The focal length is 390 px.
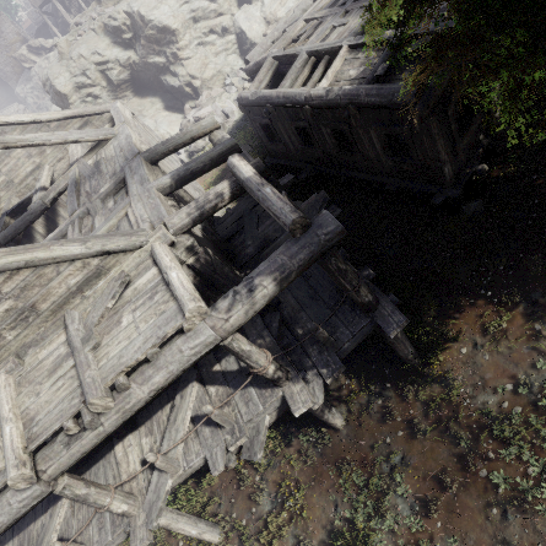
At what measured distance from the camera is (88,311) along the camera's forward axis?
27.0 feet

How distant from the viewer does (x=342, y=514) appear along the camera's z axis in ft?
27.3

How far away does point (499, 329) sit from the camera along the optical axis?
28.5 feet

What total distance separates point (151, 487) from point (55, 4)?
5448 centimetres

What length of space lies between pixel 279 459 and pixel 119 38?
88.9 ft

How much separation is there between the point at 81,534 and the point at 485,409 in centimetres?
934

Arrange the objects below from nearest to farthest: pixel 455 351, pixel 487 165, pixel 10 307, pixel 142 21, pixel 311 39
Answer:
pixel 10 307
pixel 455 351
pixel 487 165
pixel 311 39
pixel 142 21

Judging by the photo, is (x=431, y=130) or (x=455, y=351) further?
(x=431, y=130)

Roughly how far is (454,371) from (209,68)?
2322 cm

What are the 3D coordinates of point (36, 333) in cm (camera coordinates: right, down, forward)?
(-486, 129, 832)

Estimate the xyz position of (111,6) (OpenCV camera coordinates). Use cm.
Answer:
(-1100, -1807, 2955)

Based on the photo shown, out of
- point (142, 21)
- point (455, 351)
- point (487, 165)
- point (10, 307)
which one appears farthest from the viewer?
point (142, 21)

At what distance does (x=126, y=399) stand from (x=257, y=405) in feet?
8.55

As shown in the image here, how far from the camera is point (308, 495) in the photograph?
29.5 ft

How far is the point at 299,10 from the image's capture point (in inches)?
748

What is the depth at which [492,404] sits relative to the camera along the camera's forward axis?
7.90 meters

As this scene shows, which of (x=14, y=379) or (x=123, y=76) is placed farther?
(x=123, y=76)

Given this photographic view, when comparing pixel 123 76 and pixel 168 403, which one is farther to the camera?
pixel 123 76

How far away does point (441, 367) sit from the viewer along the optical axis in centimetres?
897

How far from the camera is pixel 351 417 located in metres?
9.45

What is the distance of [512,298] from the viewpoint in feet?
29.1

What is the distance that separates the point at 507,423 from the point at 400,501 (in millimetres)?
2763

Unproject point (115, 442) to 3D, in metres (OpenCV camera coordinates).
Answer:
(-3.82, 4.18, 9.51)
